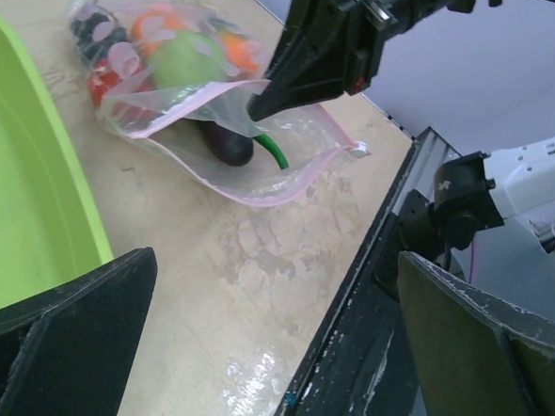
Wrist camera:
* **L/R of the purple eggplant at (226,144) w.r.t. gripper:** Left
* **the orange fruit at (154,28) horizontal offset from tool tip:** Left: 12.7 centimeters
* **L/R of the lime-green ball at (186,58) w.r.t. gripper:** Left
